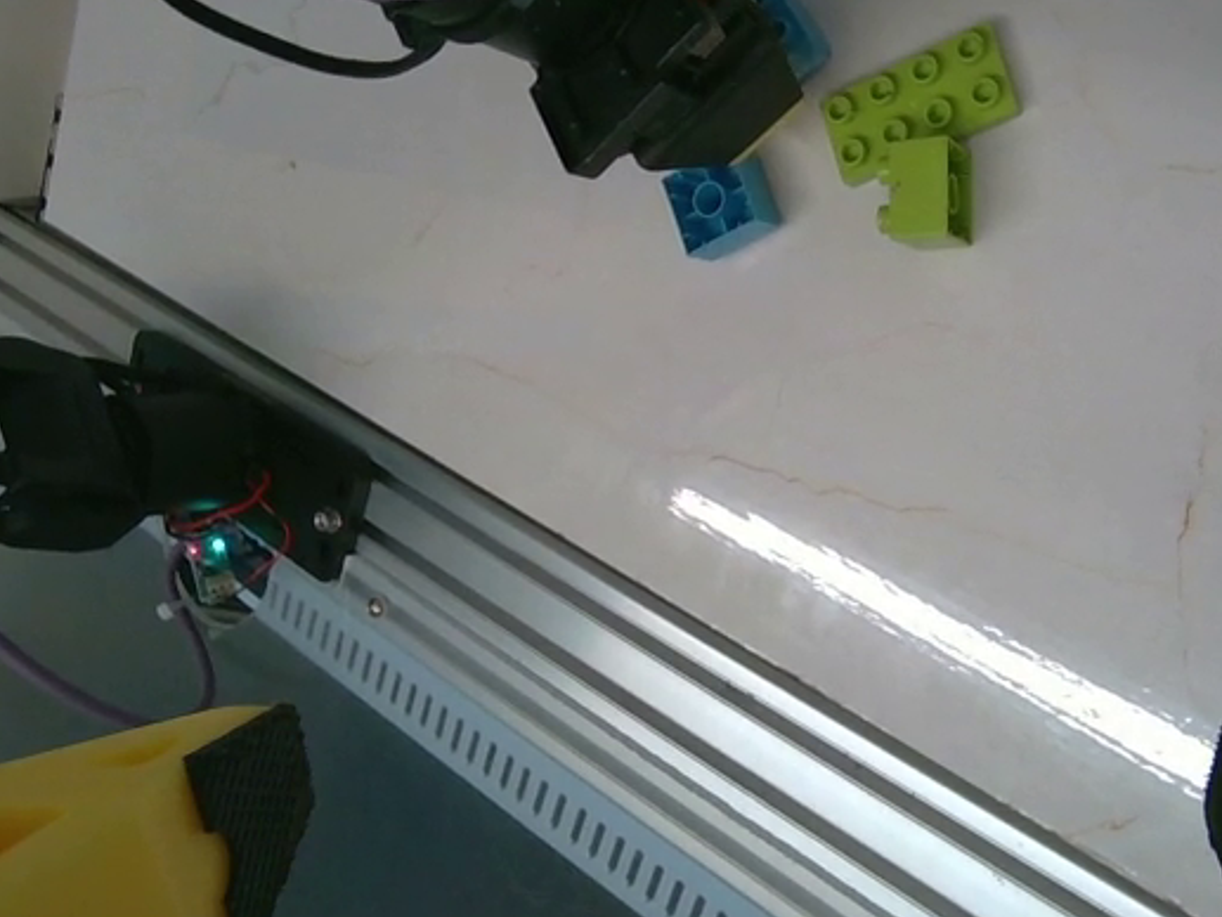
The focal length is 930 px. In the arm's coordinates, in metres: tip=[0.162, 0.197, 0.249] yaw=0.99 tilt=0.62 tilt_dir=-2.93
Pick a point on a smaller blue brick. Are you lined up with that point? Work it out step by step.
Smaller blue brick: at (726, 209)
Where the gripper would land if it went straight down: (1078, 496)
Gap right in the image ≈ -0.122 m
Gap up in the image ≈ 0.100 m
Image right, in the arm's axes = (cos(yaw), sin(yaw)) = (cos(0.99), sin(0.99)) = (0.549, 0.836)
Image up, in the arm's axes = (-sin(yaw), cos(yaw)) = (-0.836, 0.549)
Move = gap right · image right + gap up · image up = -0.122 · (0.549, 0.836) + 0.100 · (-0.836, 0.549) = (-0.151, -0.047) m
New position = tip + move = (0.162, 0.197) + (-0.151, -0.047) = (0.011, 0.150) m
Distance to move = √((-0.151)² + (-0.047)²) = 0.158 m
Lined up (within 0.02 m)? 0.158 ≥ 0.02, so no
